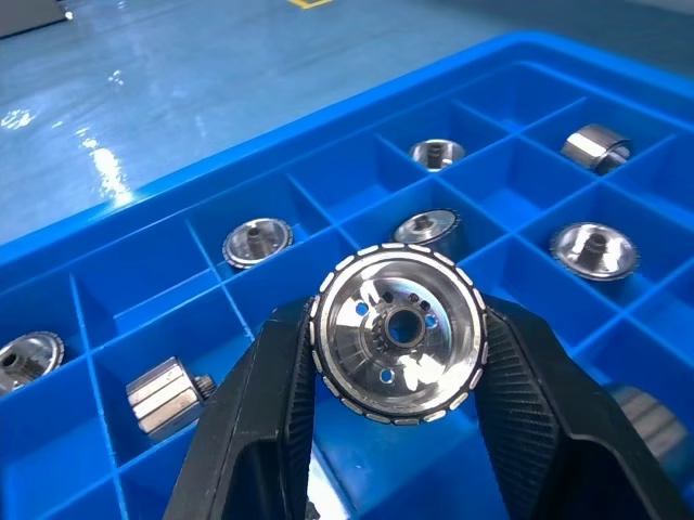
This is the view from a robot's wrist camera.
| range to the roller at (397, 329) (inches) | 3.4 |
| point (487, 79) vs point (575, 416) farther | point (487, 79) |
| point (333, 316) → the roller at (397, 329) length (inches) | 0.5 |
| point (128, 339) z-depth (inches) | 6.0 |
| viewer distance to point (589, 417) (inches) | 2.4 |
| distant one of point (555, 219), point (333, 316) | point (555, 219) |
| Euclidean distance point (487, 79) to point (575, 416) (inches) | 8.3 |
